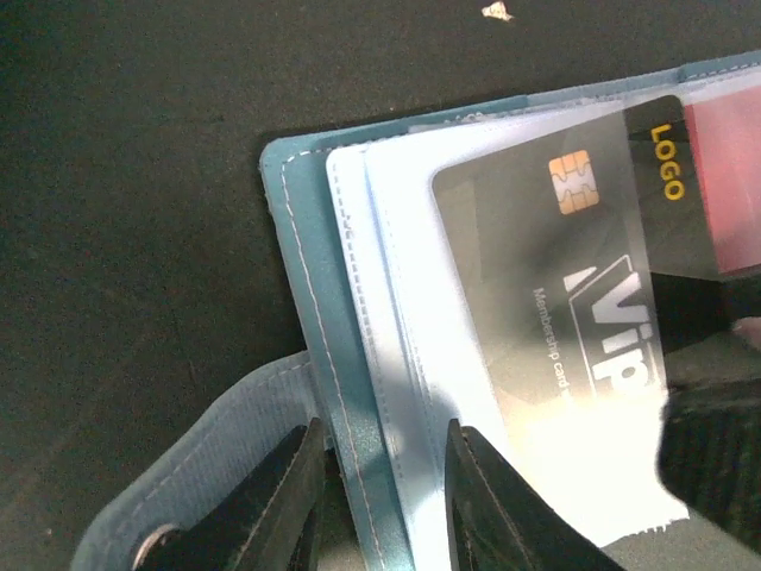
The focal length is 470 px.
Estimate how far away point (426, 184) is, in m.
0.086
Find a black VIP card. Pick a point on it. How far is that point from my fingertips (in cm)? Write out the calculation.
Where the fingertips would meet: pixel (384, 450), depth ~ 9.6 cm
Black VIP card: pixel (542, 220), depth ~ 9.0 cm
Ahead = object depth - fingertip depth = 9.0 - 9.6 = -0.6 cm
Right of the fingertips ~ 3.1 cm
Down from the fingertips ~ -4.6 cm
Straight-line distance = sqrt(ahead**2 + right**2 + down**2) = sqrt((-0.6)**2 + 3.1**2 + (-4.6)**2) = 5.6 cm
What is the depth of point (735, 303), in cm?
9.9
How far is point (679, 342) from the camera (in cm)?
9.9
